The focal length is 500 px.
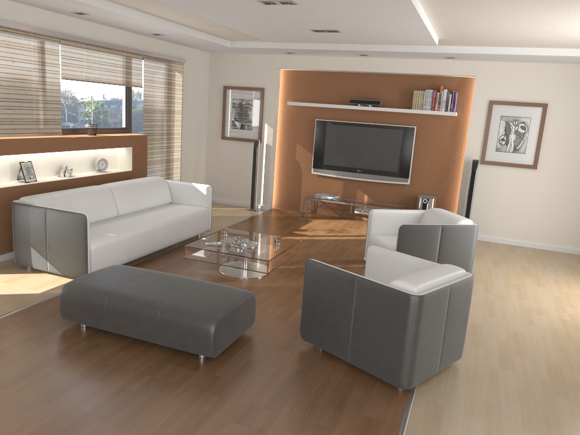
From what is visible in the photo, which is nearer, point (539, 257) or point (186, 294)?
point (186, 294)

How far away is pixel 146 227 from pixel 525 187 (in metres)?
5.13

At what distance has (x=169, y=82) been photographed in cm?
739

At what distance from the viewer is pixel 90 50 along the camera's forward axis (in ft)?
19.3

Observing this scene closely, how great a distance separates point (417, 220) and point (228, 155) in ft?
13.0

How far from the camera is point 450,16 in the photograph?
4.53 metres

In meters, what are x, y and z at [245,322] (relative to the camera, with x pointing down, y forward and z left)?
(0.76, 3.64, 0.32)

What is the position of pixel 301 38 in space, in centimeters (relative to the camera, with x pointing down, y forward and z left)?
(-214, 601, -13)

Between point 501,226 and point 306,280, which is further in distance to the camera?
point 501,226

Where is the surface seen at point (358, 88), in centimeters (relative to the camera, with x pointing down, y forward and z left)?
(-201, 785, -108)

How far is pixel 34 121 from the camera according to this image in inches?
207

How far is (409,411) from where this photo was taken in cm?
292

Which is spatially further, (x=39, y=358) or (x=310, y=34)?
(x=310, y=34)

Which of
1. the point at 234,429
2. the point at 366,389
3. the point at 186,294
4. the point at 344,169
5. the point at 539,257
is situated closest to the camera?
the point at 234,429

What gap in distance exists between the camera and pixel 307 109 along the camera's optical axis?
8.20 m

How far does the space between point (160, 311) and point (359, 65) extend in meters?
5.45

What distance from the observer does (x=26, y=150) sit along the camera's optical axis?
5129 mm

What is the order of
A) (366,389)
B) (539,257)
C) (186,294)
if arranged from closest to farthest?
(366,389)
(186,294)
(539,257)

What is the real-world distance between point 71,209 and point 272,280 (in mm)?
2123

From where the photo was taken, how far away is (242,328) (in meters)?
3.59

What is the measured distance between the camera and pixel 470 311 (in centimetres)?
455

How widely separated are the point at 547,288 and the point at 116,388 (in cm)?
449

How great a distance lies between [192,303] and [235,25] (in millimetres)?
3270
